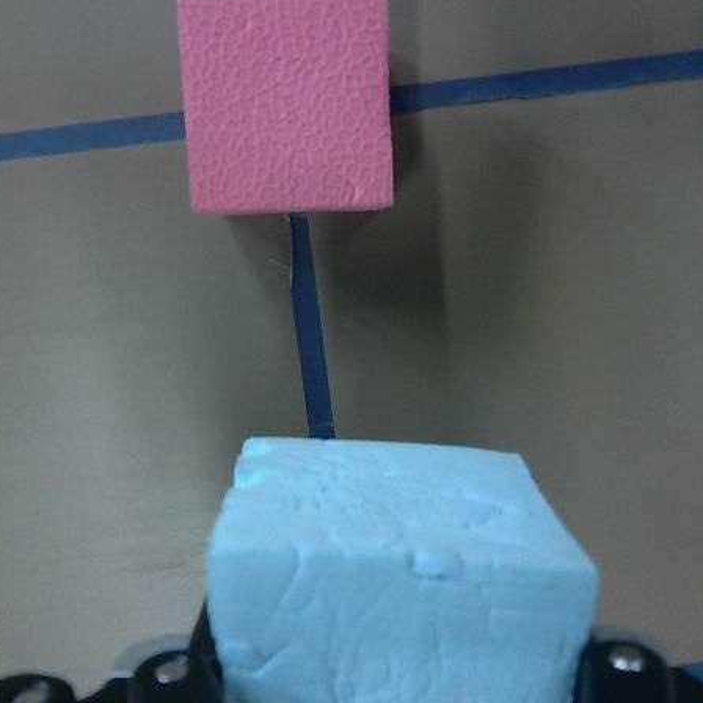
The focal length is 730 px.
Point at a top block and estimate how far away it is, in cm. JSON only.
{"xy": [286, 68], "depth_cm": 20.5}
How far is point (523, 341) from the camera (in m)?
0.276
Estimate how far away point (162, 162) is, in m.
0.268
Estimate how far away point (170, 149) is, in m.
0.267
